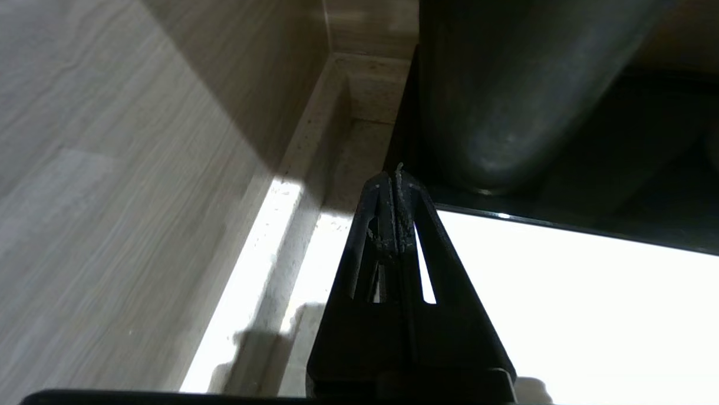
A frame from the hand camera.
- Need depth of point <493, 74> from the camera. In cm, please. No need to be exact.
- 11 centimetres from the camera.
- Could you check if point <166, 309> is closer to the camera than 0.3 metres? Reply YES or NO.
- YES
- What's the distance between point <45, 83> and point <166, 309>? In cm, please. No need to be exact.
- I'd say 8 centimetres.
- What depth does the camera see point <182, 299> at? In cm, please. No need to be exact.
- 13 centimetres, roughly.
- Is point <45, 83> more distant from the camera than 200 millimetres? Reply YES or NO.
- NO
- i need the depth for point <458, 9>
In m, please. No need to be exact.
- Roughly 0.10 metres from the viewpoint.
